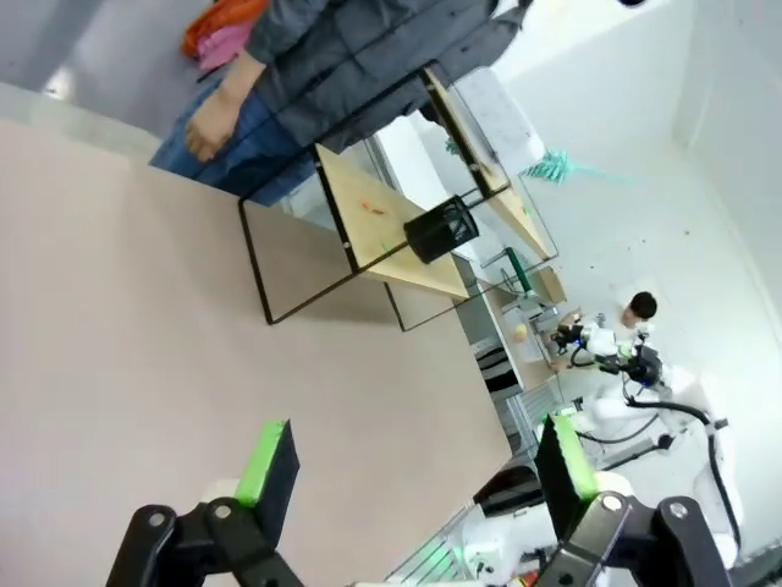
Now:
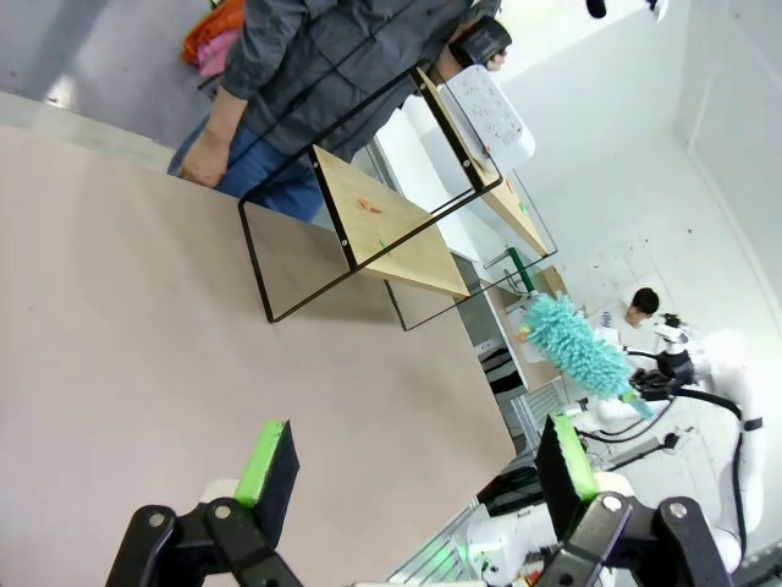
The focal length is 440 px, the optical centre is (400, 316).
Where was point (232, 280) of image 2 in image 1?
[232, 280]
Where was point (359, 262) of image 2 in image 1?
[362, 265]
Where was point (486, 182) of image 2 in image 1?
[493, 187]
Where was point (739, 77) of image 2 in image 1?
[742, 82]
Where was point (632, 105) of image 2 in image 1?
[633, 107]
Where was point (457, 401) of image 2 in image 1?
[454, 403]
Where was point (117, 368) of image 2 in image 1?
[115, 372]
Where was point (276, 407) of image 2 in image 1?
[276, 408]
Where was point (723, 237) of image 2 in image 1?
[721, 241]
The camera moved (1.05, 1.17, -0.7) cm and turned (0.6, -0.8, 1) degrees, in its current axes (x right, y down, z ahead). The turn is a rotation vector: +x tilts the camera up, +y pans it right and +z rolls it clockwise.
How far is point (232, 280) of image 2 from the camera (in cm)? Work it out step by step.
In image 1: (232, 280)
Lens distortion: too large to triangulate
Depth ≈ 60.2 cm
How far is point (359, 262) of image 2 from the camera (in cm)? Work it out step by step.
In image 1: (362, 265)
Lens distortion: small
With the camera's turn undone = (362, 265) rotated by (-0.6, 0.8, -1) degrees = (367, 270)
Parallax in x = 367 - 359 = 8 px, too small to triangulate
Depth ≈ 52.2 cm
